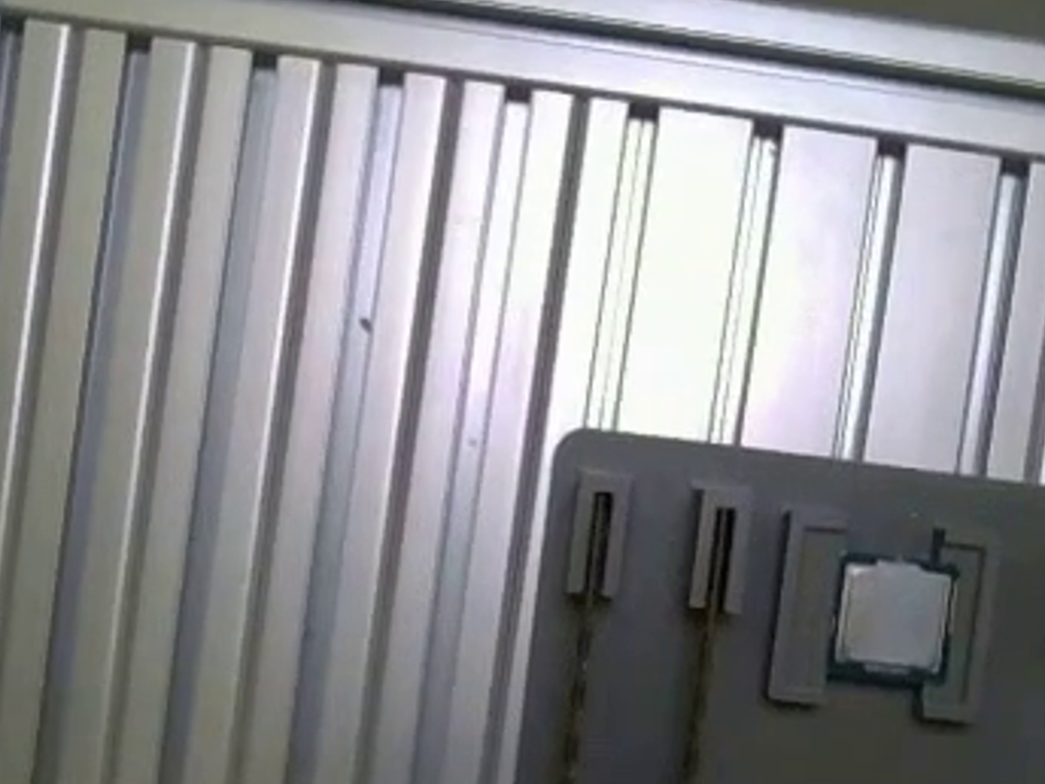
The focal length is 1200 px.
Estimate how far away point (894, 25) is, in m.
0.370
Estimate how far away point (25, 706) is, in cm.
37.7
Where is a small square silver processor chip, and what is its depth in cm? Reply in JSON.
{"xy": [894, 615], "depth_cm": 35.9}
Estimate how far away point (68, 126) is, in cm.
37.5
